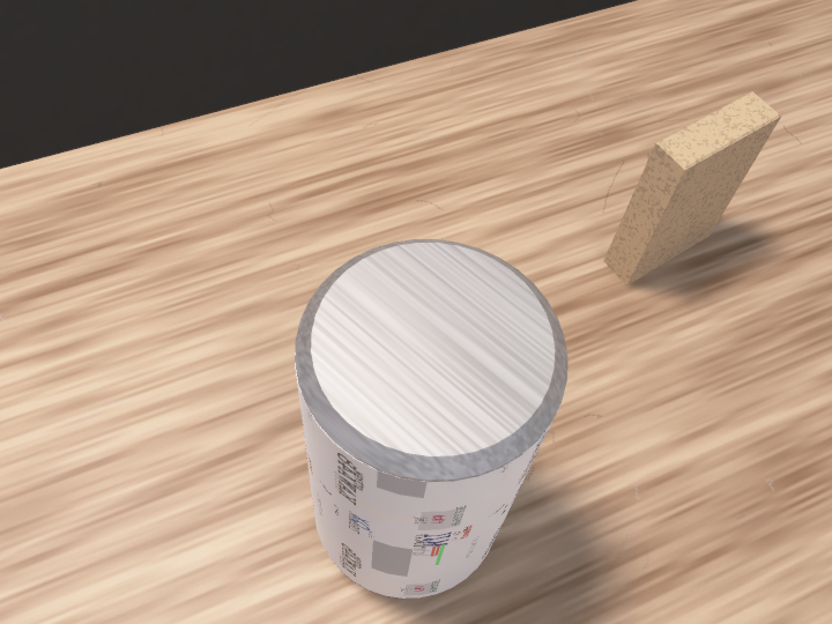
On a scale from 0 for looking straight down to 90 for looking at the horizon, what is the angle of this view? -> about 32 degrees
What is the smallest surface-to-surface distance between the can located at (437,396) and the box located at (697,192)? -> about 10.3 centimetres
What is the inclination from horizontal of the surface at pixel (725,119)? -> about 0 degrees
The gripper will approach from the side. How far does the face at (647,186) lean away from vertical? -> about 0 degrees
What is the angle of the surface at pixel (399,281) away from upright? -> about 90 degrees
